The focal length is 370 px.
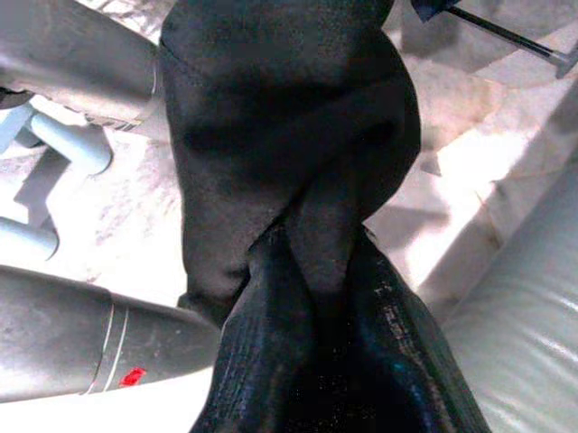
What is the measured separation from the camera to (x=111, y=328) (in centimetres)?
27.4

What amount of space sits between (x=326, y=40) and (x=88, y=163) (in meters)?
0.954

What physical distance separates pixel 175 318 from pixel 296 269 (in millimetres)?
293

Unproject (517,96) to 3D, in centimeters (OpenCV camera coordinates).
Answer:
(50.9, -25.7, 80.8)

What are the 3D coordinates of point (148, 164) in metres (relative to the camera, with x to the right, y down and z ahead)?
(-0.346, -0.115, 0.899)

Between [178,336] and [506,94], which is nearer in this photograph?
[178,336]

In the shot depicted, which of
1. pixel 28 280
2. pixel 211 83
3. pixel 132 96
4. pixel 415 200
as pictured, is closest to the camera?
pixel 211 83

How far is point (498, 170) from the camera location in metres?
0.769

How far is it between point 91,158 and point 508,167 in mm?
952

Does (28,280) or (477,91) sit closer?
(28,280)

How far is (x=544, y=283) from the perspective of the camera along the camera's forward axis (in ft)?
1.123

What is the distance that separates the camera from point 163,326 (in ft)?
1.026

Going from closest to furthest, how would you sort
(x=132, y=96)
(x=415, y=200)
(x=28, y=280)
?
(x=28, y=280) → (x=132, y=96) → (x=415, y=200)

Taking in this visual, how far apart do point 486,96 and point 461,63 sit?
101 mm

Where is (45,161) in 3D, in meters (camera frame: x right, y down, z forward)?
(-0.637, -0.132, 0.950)

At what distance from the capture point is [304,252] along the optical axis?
0.223ft

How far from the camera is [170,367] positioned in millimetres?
322

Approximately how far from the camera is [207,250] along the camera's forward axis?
101 mm

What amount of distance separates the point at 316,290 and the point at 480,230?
77.8 cm

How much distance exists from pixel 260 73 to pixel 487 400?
0.356 m

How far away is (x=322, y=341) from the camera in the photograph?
63 millimetres

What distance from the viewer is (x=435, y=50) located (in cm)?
87.6

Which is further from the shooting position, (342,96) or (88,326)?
(88,326)
